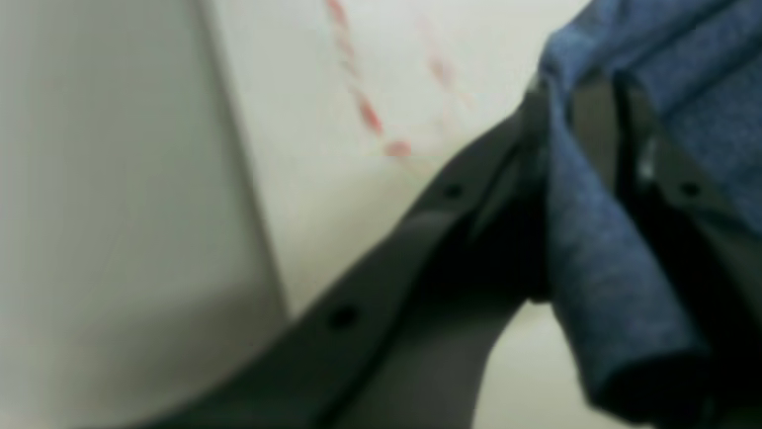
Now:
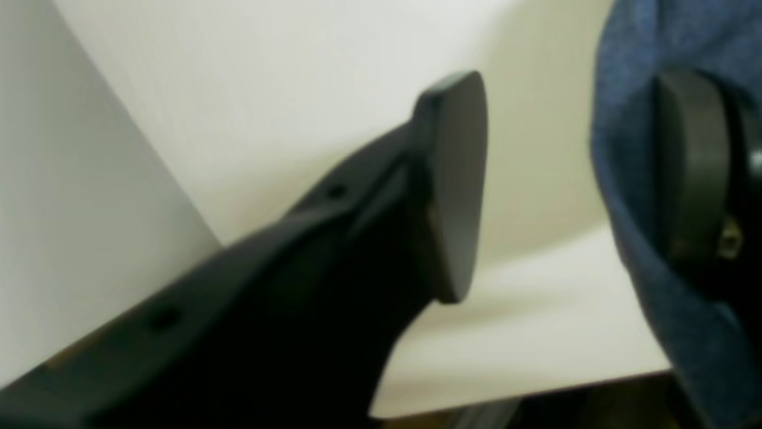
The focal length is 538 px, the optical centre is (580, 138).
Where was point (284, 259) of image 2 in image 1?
on the gripper
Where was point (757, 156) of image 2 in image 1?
on the gripper
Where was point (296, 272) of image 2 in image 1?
on the gripper
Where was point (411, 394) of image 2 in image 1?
out of view
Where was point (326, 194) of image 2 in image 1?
on the gripper
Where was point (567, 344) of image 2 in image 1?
out of view
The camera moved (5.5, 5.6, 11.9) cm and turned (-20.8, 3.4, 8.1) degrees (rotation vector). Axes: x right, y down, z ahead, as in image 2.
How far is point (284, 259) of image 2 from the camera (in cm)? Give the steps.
In image 1: it moves with the camera, so can't triangulate
Estimated depth ≈ 6.9 cm
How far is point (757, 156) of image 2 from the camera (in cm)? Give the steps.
In image 1: it moves with the camera, so can't triangulate
Estimated depth ≈ 8.5 cm
